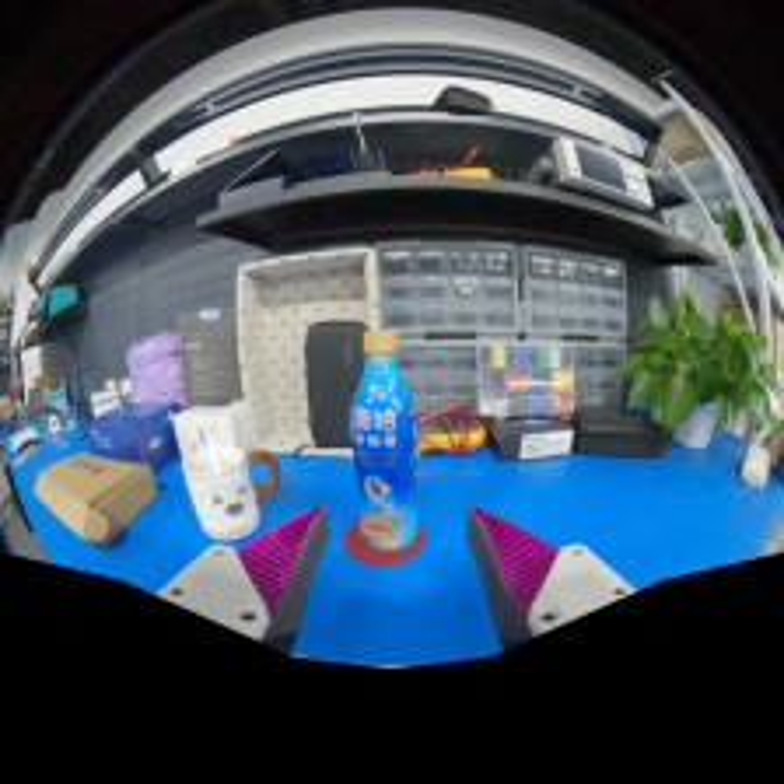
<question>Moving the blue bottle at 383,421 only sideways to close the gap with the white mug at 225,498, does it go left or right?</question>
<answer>Left</answer>
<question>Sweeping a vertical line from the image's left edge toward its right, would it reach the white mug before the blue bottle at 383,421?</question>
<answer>Yes</answer>
